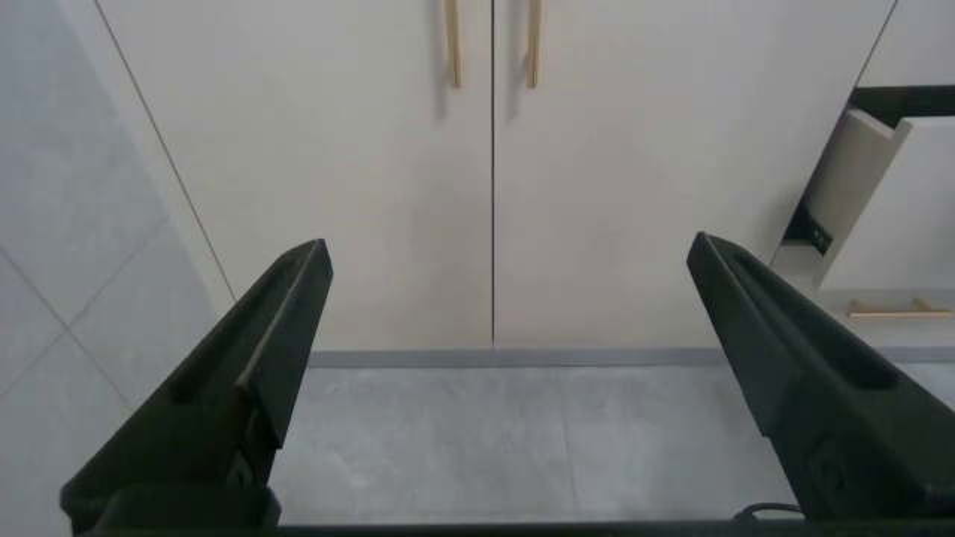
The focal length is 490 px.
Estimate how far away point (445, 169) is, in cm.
62.3
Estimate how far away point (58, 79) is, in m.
0.492
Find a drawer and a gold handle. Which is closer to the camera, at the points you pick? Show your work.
Drawer: at (881, 193), depth ≈ 52.6 cm
Gold handle: at (863, 312), depth ≈ 76.7 cm
Comparison: 52.6 < 76.7
Closer to the camera: drawer
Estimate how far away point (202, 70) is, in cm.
53.9
